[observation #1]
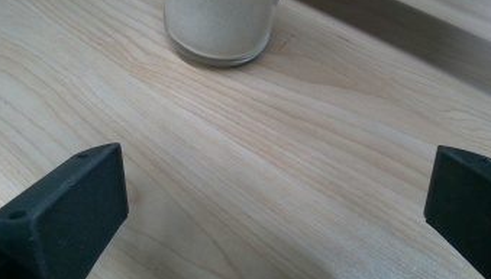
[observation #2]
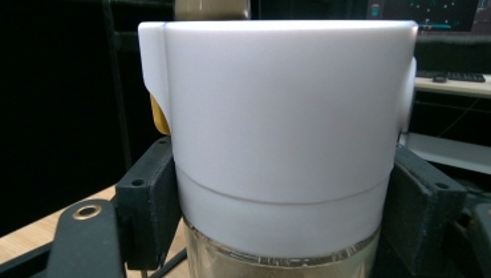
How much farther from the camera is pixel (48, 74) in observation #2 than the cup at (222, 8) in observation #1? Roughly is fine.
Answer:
30 in.
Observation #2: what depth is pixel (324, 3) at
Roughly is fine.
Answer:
~78 in.
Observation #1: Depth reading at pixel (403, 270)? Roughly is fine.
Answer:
~5 in.
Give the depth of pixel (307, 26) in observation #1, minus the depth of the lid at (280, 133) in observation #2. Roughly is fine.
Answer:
8 in.
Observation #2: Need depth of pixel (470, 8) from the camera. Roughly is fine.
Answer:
~69 in.
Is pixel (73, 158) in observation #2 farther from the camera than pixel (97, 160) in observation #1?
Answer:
Yes.
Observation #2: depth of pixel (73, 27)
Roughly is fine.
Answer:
~38 in.
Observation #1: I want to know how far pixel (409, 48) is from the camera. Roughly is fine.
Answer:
~10 in.
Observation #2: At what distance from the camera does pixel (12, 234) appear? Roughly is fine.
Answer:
~16 in.
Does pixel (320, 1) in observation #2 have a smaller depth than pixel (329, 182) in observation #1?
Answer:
No.
